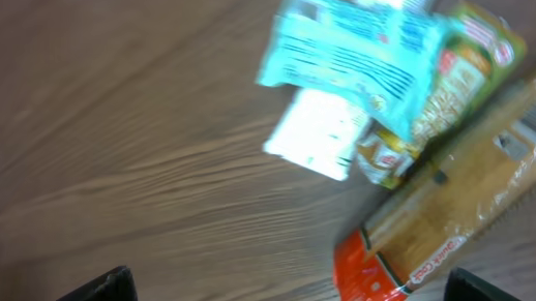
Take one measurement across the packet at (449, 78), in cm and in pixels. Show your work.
Real size: about 13.9 cm
Edge pixels: (366, 176), (499, 20)
Size in the image = sqrt((499 - 366)^2 + (176 - 20)^2) = 205 px
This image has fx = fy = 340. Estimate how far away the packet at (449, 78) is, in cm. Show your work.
Distance = focal length * real size / size in the image = 340 * 13.9 / 205 = 23.1 cm
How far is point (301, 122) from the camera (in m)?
0.28
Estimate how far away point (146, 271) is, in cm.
39.5
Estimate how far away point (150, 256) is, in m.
0.39
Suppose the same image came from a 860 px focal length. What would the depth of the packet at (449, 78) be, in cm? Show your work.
Distance = focal length * real size / size in the image = 860 * 13.9 / 205 = 58.3 cm
